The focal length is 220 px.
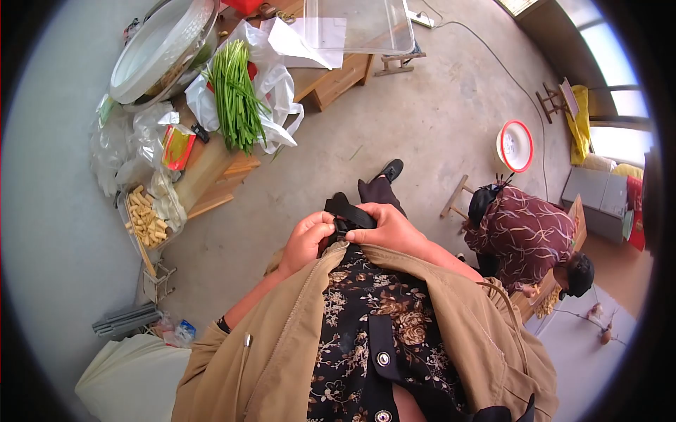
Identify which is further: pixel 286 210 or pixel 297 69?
pixel 286 210

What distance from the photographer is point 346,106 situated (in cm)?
119.6

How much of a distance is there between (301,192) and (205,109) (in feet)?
2.725

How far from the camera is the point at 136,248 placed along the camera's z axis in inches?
23.00

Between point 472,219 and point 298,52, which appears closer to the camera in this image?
point 298,52

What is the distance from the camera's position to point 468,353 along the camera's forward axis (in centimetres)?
12.4

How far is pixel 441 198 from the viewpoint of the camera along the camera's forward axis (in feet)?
4.111

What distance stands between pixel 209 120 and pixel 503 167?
1.733m

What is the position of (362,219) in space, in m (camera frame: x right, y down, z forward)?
(0.051, 0.026, 0.321)

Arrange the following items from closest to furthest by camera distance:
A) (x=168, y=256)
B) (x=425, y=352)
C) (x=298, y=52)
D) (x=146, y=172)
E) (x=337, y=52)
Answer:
(x=425, y=352), (x=298, y=52), (x=337, y=52), (x=146, y=172), (x=168, y=256)

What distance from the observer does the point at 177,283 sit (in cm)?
159.8

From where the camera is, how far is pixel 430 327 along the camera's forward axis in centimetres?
17.1

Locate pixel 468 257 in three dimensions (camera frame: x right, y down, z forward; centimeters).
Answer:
(100.2, 39.1, 128.0)

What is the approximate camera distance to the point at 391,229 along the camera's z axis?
12.09 inches

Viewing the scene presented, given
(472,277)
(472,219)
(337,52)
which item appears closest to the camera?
(472,277)

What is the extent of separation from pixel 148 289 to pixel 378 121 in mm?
2208

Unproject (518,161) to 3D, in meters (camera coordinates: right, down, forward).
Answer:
(1.365, -0.294, 1.094)

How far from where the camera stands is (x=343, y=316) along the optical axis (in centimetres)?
18.0

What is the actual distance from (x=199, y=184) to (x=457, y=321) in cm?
70.0

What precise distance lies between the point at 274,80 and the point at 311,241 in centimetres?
39.8

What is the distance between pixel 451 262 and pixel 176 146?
2.310ft

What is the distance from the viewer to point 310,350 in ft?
0.461

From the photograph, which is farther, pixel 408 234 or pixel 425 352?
pixel 408 234
